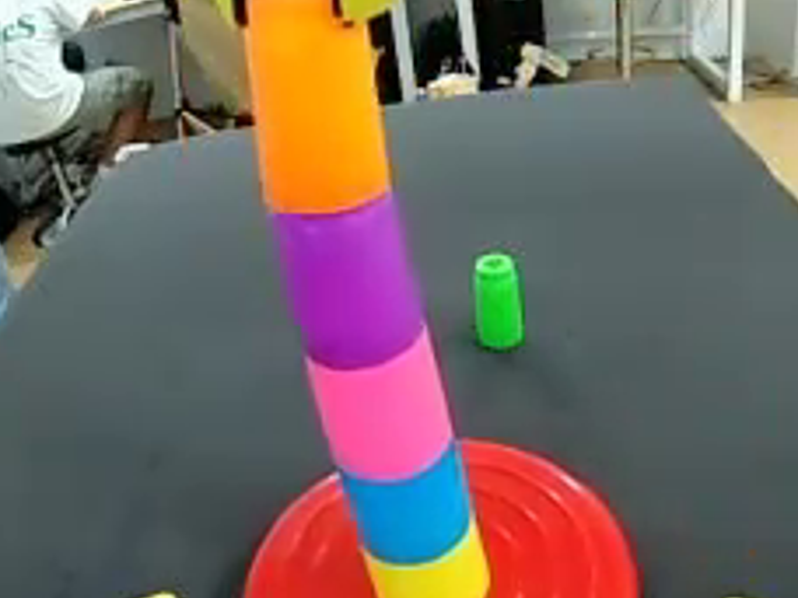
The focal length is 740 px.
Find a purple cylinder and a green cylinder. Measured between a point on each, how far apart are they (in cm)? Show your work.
Purple cylinder: pixel (348, 271), depth: about 18.9 cm
Green cylinder: pixel (495, 271), depth: about 42.3 cm
Offset across the image: about 5.8 cm
Depth offset = 42.3 - 18.9 = 23.4 cm
Total distance = sqrt(offset across the image^2 + depth offset^2) = sqrt(5.8^2 + 23.4^2) = 24.1 cm
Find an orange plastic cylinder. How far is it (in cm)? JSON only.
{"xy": [323, 166], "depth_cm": 17.2}
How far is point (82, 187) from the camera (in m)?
2.44
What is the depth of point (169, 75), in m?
2.54
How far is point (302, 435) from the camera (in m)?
0.41
